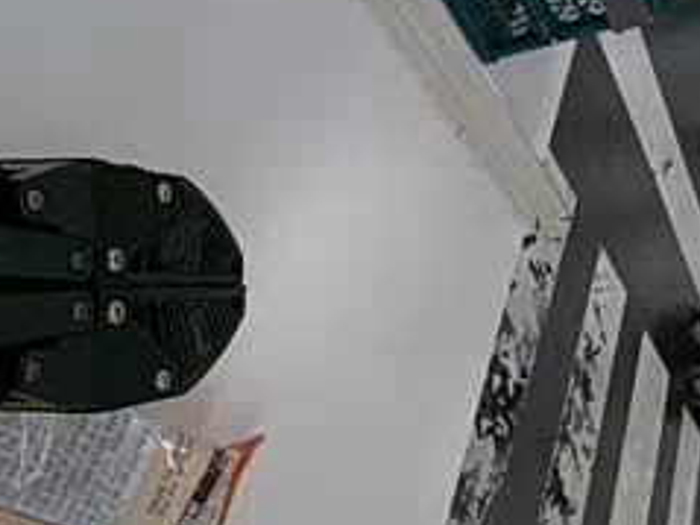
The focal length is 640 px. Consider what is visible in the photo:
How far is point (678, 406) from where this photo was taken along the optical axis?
3.633m

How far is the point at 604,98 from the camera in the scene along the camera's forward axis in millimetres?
2865

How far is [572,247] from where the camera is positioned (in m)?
2.524

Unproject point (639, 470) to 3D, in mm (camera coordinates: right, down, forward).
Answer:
(1484, 1070, 3057)

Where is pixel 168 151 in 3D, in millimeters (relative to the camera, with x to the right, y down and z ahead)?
(-90, -56, 338)

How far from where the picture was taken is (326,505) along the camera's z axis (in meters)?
0.404

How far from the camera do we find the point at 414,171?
19.35 inches

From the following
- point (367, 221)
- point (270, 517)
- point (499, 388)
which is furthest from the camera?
point (499, 388)

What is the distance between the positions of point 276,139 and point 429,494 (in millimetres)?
287

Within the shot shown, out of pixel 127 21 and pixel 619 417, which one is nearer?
pixel 127 21

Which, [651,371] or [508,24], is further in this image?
[651,371]

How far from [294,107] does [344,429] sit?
0.683 feet

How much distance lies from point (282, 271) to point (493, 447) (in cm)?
177.9

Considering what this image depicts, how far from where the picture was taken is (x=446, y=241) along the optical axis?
1.699 ft

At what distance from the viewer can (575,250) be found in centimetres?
254.0

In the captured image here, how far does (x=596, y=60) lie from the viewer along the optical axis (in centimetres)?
279.4

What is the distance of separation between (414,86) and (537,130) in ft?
0.686
